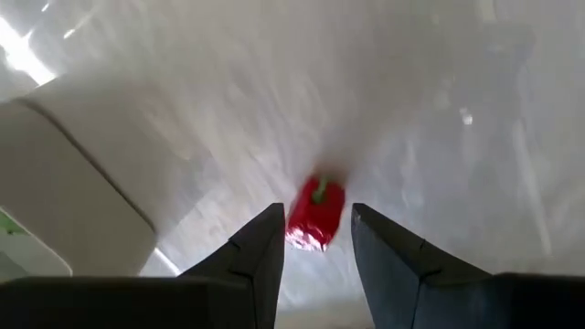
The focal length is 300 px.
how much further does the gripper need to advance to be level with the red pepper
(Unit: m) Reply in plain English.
Approx. 0.027 metres.
